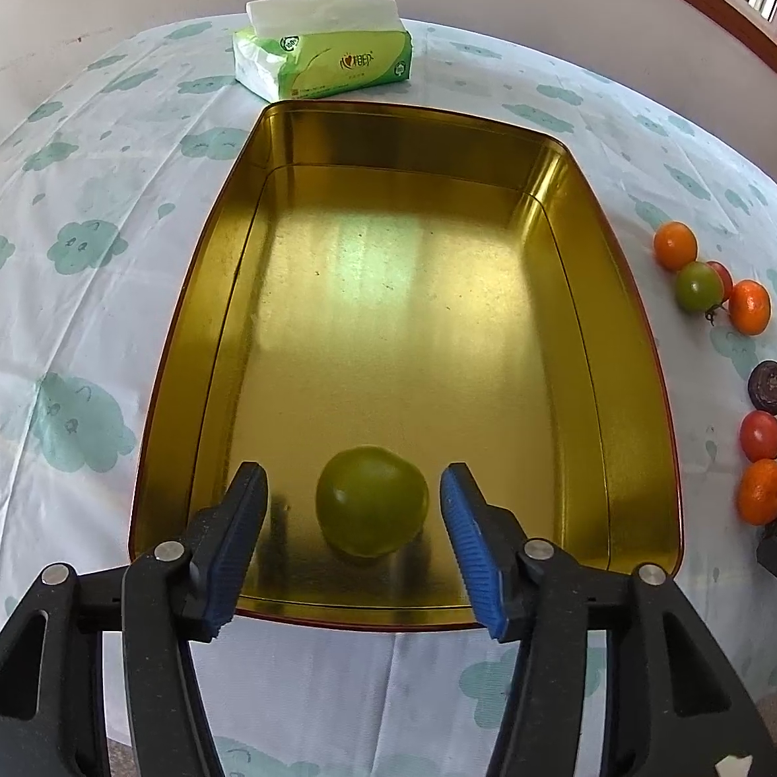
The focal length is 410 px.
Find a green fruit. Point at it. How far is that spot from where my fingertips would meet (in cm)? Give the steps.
Where the fingertips would meet: at (353, 473), depth ≈ 13.1 cm
Green fruit: at (373, 498), depth ≈ 11.7 cm
Ahead = object depth − fingertip depth = 11.7 − 13.1 = -1.4 cm
Right of the fingertips ≈ 0.6 cm
Down from the fingertips ≈ 0.4 cm
Straight-line distance = √(ahead² + right² + down²) = √((-1.4)² + 0.6² + 0.4²) = 1.6 cm
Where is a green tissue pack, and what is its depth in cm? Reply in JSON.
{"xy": [307, 45], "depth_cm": 23.3}
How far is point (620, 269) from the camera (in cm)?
14.8
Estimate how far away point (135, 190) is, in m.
0.22
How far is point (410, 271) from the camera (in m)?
0.20
